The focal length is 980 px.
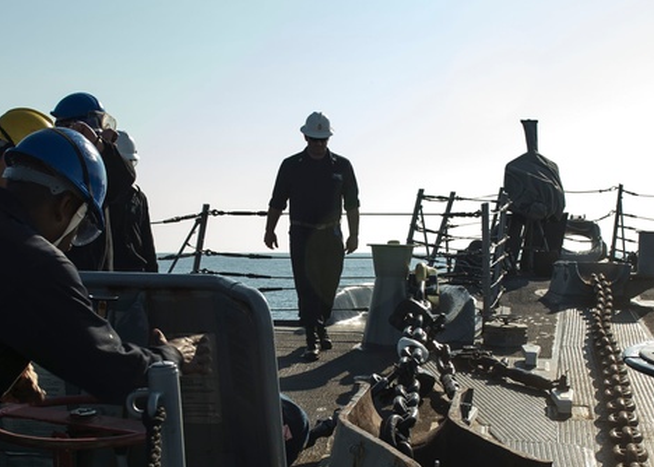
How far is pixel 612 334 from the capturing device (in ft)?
30.2

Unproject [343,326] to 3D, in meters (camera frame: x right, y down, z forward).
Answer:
(0.18, 1.03, 10.77)

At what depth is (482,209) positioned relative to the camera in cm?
1006

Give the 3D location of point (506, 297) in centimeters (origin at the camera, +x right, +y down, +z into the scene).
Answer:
(226, 81, 1229)

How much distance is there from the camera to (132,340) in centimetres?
325

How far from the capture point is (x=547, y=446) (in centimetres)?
564

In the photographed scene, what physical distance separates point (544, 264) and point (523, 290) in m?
2.29

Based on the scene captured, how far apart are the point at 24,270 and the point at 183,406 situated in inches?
39.4

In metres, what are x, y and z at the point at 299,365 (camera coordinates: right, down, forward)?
(-0.24, 1.18, 8.61)

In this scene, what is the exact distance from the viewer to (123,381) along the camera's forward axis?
2.42 meters

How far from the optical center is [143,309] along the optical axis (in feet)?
10.7

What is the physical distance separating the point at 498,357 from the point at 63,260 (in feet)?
20.1

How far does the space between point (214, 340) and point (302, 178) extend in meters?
5.65

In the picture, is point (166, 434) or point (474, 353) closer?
point (166, 434)

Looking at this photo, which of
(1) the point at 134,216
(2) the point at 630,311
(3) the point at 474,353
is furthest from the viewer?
(2) the point at 630,311

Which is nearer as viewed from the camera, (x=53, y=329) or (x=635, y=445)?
(x=53, y=329)

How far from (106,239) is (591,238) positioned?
11.9 m

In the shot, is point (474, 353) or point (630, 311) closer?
point (474, 353)

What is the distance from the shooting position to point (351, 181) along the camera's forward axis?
29.5 feet

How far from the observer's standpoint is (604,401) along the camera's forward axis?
21.7ft

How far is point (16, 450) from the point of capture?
132 inches

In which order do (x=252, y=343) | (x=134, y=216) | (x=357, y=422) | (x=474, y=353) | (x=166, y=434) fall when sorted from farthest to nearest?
(x=474, y=353)
(x=134, y=216)
(x=357, y=422)
(x=252, y=343)
(x=166, y=434)

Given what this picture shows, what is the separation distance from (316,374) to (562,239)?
8311mm
